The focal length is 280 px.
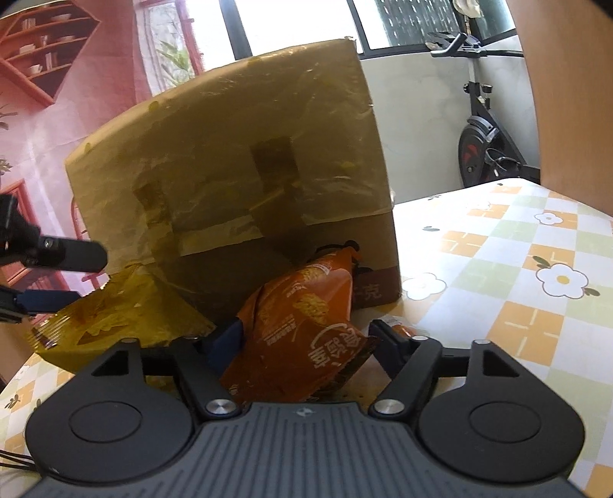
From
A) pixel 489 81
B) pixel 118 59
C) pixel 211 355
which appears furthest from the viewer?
pixel 489 81

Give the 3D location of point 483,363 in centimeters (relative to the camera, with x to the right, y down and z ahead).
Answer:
(5.7, 3.5, 7.3)

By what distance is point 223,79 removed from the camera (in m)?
0.163

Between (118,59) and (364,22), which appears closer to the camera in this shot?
(118,59)

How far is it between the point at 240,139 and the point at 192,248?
93 mm

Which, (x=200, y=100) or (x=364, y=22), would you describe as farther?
(x=364, y=22)

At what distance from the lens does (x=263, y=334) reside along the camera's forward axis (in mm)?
117

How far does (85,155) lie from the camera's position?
7.74 inches

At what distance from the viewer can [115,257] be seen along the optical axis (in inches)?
9.55

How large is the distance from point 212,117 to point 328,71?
85 mm

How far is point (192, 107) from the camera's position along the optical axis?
17.3 cm

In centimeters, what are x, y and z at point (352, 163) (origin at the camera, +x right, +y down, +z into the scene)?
(3.2, -6.1, 18.5)

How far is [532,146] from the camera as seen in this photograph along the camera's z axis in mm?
971

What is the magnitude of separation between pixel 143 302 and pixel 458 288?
9.30 inches

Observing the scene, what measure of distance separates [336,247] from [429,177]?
5.170 ft

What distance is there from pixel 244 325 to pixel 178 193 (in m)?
0.130

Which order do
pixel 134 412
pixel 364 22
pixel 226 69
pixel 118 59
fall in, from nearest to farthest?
1. pixel 134 412
2. pixel 226 69
3. pixel 118 59
4. pixel 364 22

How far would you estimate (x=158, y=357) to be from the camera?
0.081 m

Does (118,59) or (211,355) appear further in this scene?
(118,59)

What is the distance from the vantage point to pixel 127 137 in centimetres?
18.6

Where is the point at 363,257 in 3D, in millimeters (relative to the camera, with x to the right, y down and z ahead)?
(46, 2, 216)

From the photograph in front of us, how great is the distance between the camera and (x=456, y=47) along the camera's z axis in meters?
0.709

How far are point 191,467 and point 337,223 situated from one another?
0.184 metres
